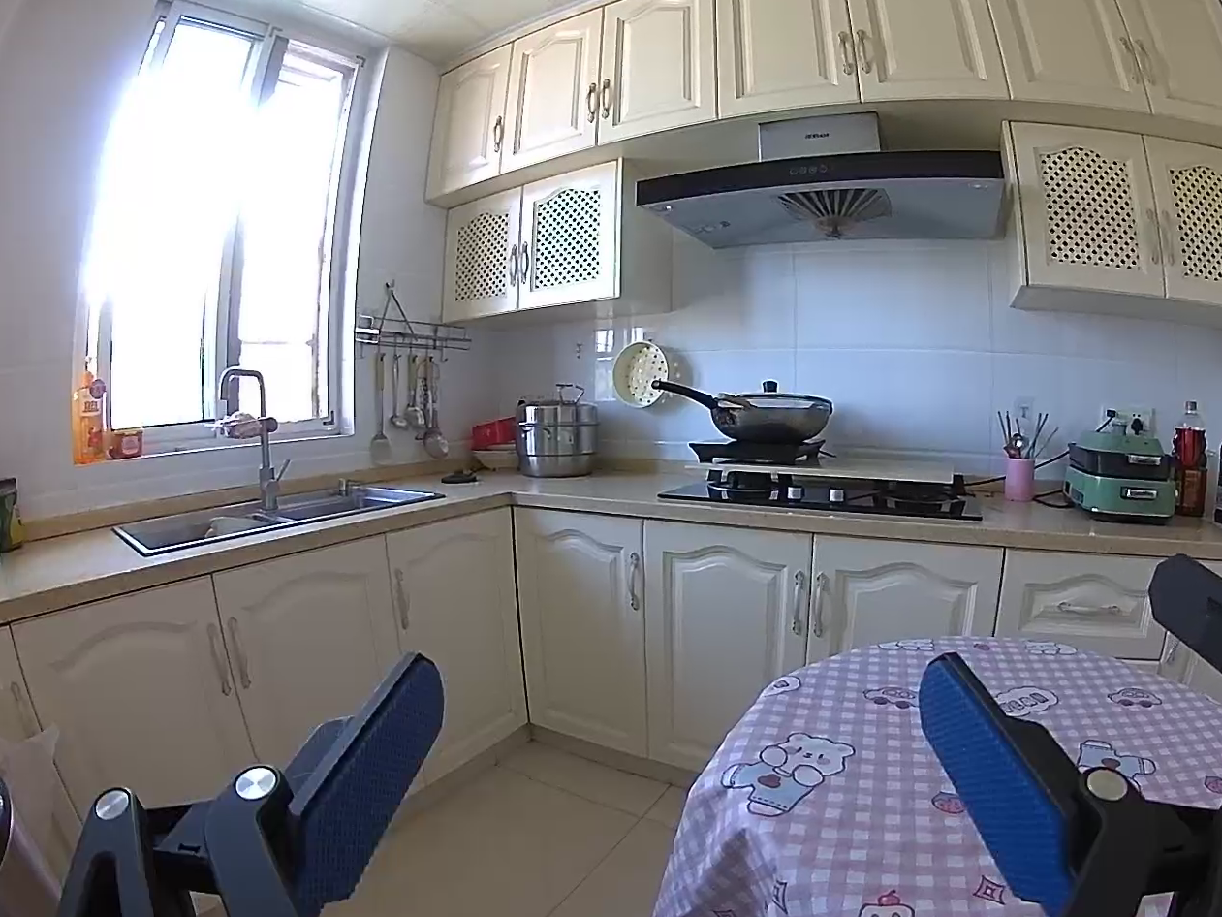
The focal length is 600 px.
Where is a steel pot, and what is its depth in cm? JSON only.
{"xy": [556, 437], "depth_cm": 187.6}
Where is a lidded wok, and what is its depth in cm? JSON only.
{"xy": [769, 418], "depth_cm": 148.1}
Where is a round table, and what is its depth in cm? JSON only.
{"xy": [837, 839], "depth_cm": 37.9}
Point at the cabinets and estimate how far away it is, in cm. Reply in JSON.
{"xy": [295, 636], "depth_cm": 98.0}
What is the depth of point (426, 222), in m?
1.861
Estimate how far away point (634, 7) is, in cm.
139.5
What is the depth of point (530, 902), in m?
1.029
